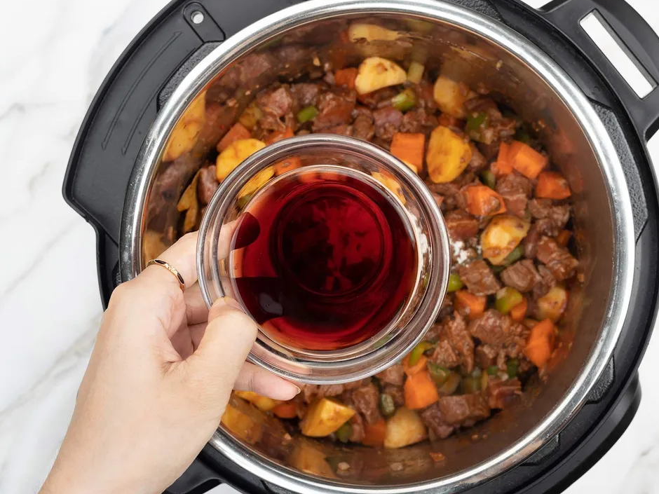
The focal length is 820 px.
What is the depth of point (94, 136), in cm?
33.6
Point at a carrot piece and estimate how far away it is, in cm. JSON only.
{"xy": [483, 200], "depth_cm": 37.5}
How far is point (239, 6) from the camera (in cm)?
33.7
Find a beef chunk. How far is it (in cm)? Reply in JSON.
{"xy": [460, 340], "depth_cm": 37.8}
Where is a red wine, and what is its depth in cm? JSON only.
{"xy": [323, 259], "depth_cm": 34.9}
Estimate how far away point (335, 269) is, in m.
0.350
